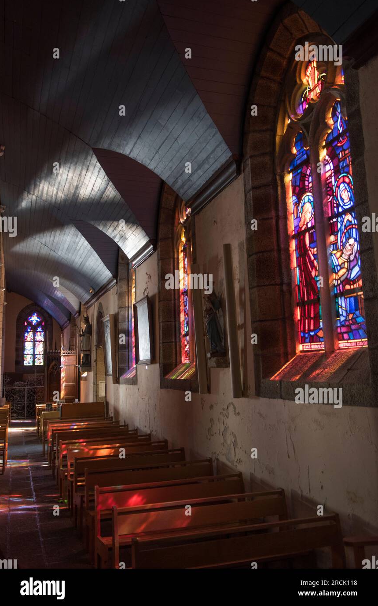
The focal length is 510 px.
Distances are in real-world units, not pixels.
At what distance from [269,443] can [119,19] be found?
191 inches

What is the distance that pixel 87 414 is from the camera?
536 inches

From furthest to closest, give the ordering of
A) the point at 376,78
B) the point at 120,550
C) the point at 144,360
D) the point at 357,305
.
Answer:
1. the point at 144,360
2. the point at 120,550
3. the point at 357,305
4. the point at 376,78

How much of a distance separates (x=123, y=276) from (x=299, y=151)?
7778 mm

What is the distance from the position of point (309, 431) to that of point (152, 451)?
3127 millimetres

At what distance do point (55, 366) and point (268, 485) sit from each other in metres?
20.6

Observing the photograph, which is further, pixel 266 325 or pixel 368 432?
pixel 266 325

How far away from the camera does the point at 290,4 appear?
16.0 feet

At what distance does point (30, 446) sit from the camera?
45.7 ft

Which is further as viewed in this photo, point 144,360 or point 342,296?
point 144,360

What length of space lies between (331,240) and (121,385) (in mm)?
8307

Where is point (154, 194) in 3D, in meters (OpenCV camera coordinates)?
(-0.61, -1.89, 8.87)

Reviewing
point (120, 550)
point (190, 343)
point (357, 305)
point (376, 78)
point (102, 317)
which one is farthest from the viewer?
point (102, 317)

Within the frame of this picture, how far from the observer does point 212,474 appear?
6.05 meters

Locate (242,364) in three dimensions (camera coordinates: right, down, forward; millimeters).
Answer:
(600, 693, 5672)

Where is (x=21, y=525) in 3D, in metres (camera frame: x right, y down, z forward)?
(-2.07, 2.76, 6.27)

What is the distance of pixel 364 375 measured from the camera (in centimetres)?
377

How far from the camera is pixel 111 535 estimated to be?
18.5 feet

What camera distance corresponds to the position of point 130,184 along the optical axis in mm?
8694

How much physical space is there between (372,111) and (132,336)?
929 centimetres

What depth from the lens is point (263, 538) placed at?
11.1ft

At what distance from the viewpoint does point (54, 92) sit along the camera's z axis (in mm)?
7482

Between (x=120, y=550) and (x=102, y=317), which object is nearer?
(x=120, y=550)
